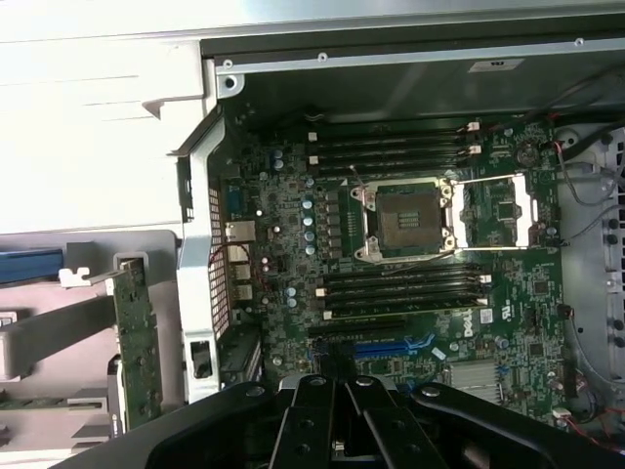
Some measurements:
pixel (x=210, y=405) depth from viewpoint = 3.8 inches
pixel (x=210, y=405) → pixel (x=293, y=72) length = 6.8 inches
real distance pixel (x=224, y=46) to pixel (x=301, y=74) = 1.7 inches
